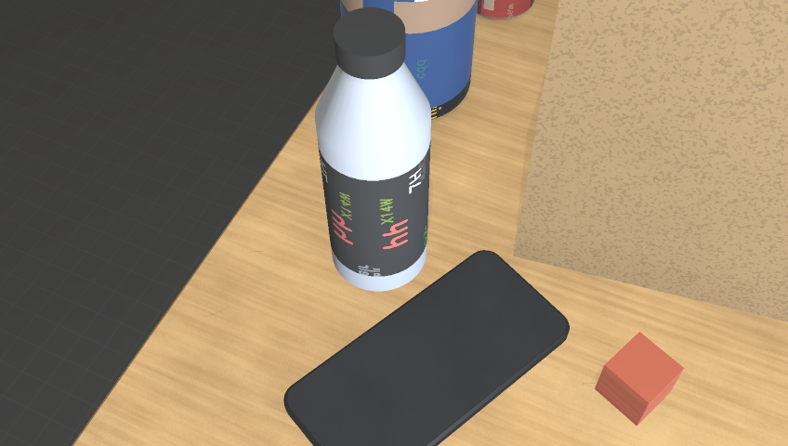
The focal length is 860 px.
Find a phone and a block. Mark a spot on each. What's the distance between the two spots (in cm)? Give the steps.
Phone: pixel (430, 360), depth ≈ 44.0 cm
Block: pixel (638, 378), depth ≈ 41.3 cm
Offset across the image ≈ 9.8 cm
Depth offset = 44.0 - 41.3 = 2.7 cm
Distance = sqrt(offset across the image^2 + depth offset^2) = sqrt(9.8^2 + 2.7^2) = 10.2 cm
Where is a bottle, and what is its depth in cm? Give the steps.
Position in the image: (374, 153)
Edge pixels: (319, 149), (429, 149)
Span in the image = 429 - 319 = 110 px
Physical span ≈ 5.1 cm
Distance = focal length * physical span / span in the image = 860 * 5.1 / 110 = 39.9 cm
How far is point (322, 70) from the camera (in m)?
1.59
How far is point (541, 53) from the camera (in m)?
0.58
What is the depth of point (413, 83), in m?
0.38
